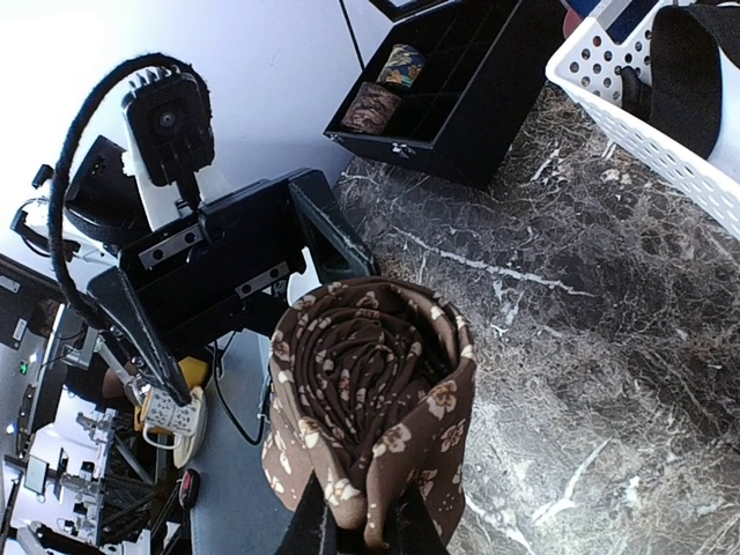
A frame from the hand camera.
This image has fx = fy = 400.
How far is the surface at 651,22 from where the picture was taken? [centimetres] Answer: I'd say 20.3 cm.
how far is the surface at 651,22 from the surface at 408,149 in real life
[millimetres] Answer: About 260 mm.
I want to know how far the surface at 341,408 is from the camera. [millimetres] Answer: About 92 mm from the camera.
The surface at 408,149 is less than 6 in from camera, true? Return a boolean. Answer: False
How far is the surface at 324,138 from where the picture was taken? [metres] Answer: 0.701 m, roughly.
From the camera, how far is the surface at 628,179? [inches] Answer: Estimated at 9.5 in.
